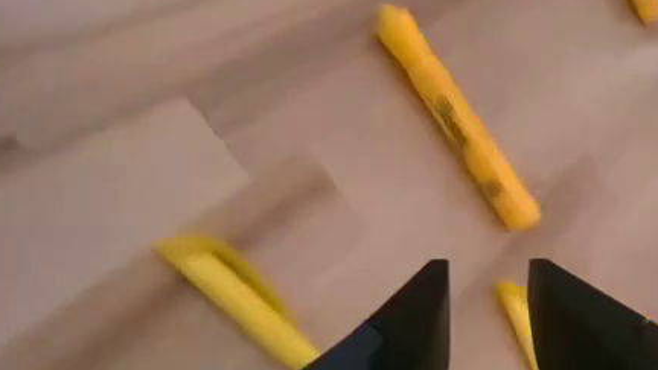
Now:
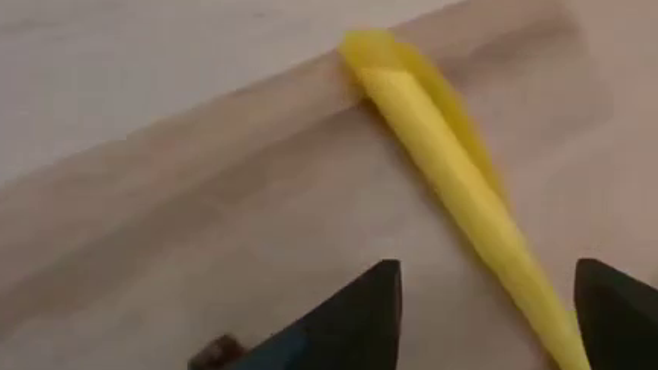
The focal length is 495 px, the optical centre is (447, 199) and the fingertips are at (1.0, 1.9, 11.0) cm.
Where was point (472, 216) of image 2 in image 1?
[272, 342]
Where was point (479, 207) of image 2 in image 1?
[274, 335]
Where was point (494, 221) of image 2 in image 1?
[288, 343]
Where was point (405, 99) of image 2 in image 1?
[209, 275]
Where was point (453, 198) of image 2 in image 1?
[256, 333]
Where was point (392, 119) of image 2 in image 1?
[202, 288]
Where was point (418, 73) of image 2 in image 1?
[216, 253]
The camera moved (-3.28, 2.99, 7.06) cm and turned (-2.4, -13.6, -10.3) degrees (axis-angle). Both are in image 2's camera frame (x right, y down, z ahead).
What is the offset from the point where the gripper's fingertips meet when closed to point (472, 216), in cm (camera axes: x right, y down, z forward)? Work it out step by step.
In image 1: (272, 342)
Lens distortion: small
Corrected for the turn = (272, 342) rotated by (2.4, 13.6, 10.3) degrees = (378, 291)
Disparity in x = 378 - 472 = -94 px
Pixels from centre = 378 - 447 = -69 px
Depth = (focal length * move right - pixels from centre * move ahead) / disparity = (495 * (-3.28) - (-69) * 7.06) / (-94) = (-1623.6 - (-487.14)) / (-94) = -1136.46 / (-94) = 12.1 cm
Right of the camera = (x - centre x) * depth / focal length = (472 - 447) * 12.1 / 495 = 0.6 cm
Down from the camera = (y - centre y) * depth / focal length = (216 - 199) * 12.1 / 495 = 0.4 cm
Offset = (right, down, depth) - fingertips = (0.6, 0.4, 12.1) - (1.0, 1.9, 11.0) = (-0.4, -1.5, 1.1) cm
Between the fingers? maybe
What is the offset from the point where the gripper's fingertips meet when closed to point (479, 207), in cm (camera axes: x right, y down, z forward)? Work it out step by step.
In image 1: (274, 335)
Lens distortion: small
Corrected for the turn = (274, 335) rotated by (2.4, 13.6, 10.3) degrees = (380, 285)
Disparity in x = 380 - 479 = -99 px
Pixels from centre = 380 - 447 = -67 px
Depth = (focal length * move right - pixels from centre * move ahead) / disparity = (495 * (-3.28) - (-67) * 7.06) / (-99) = (-1623.6 - (-473.02)) / (-99) = -1150.58 / (-99) = 11.6 cm
Right of the camera = (x - centre x) * depth / focal length = (479 - 447) * 11.6 / 495 = 0.7 cm
Down from the camera = (y - centre y) * depth / focal length = (207 - 199) * 11.6 / 495 = 0.2 cm
Offset = (right, down, depth) - fingertips = (0.7, 0.2, 11.6) - (1.0, 1.9, 11.0) = (-0.3, -1.7, 0.6) cm
Between the fingers? maybe
